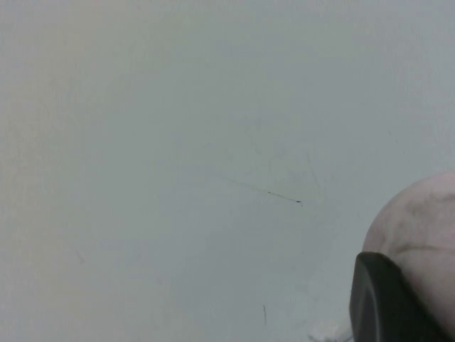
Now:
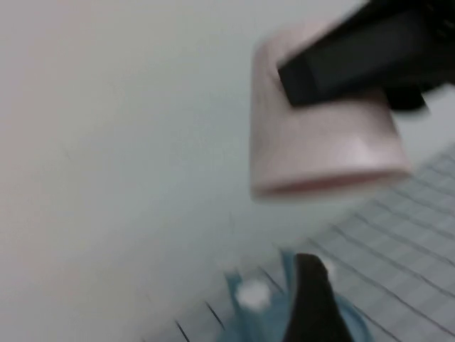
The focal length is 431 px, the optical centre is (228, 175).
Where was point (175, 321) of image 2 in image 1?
out of view
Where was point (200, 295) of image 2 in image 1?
out of view
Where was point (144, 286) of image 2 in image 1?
out of view
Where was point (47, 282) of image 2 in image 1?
out of view
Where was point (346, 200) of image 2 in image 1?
hidden
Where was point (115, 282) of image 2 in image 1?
out of view
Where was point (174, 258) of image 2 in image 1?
out of view
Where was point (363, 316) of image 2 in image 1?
out of view
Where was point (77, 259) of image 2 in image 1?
out of view
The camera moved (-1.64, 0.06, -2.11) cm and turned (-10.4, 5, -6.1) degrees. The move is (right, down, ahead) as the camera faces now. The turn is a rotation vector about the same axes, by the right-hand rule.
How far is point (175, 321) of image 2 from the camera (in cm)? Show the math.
Same point in image 1: out of view, so can't triangulate
Depth by eye ≈ 60.5 cm
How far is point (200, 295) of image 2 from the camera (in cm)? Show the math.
Same point in image 1: out of view, so can't triangulate
Depth by eye ≈ 61.7 cm
